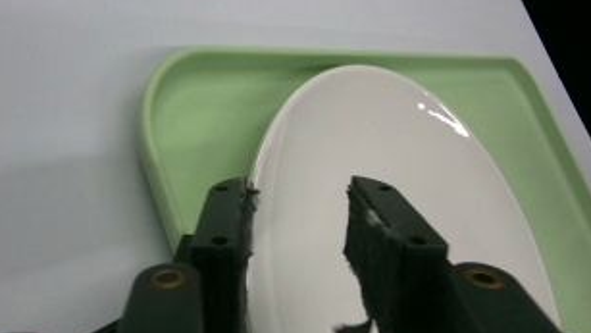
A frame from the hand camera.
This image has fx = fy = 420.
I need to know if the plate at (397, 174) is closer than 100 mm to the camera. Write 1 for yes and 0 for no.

0

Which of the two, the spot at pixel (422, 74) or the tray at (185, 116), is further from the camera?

the spot at pixel (422, 74)

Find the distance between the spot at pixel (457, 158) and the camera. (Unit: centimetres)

25 cm

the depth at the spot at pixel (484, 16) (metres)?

0.42 m

